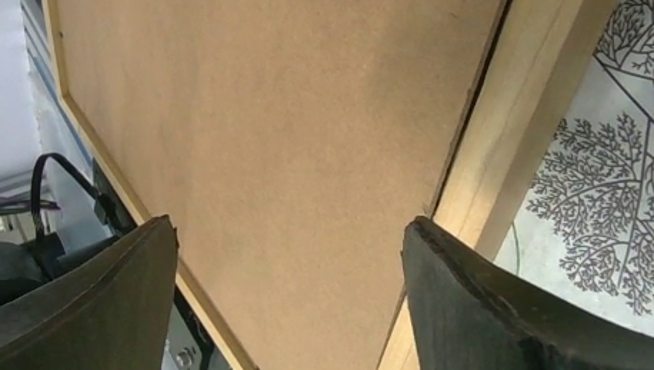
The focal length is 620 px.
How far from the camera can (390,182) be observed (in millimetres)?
199

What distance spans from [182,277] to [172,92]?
12.9 cm

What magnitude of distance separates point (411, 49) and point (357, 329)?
0.118 meters

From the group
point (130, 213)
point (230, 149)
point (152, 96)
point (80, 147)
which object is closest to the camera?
point (230, 149)

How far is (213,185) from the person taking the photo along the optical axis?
12.58 inches

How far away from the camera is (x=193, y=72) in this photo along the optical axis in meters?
0.296

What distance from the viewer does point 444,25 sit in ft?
0.525

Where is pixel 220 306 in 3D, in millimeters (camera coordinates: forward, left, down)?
(368, 64, 72)

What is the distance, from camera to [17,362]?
6.5 centimetres

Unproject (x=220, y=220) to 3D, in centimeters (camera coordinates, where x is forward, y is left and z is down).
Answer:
(32.4, 5.7, 1.8)

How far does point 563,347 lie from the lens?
70 millimetres

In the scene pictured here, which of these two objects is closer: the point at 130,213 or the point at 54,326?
the point at 54,326

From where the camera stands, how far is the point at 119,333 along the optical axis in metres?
0.098

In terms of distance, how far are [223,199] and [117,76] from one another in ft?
0.469

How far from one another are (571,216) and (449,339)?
0.234 feet

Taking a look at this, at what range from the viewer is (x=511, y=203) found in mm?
166

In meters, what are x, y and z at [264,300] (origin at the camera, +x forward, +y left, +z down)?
(0.309, 0.031, 0.057)

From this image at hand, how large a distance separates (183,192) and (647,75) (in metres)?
0.275

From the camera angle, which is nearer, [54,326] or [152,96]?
[54,326]

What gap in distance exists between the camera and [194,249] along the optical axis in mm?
373

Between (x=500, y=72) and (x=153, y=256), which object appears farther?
(x=500, y=72)

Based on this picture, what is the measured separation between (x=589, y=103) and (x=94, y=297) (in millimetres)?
116

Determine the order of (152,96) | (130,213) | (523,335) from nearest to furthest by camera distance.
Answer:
(523,335) → (152,96) → (130,213)
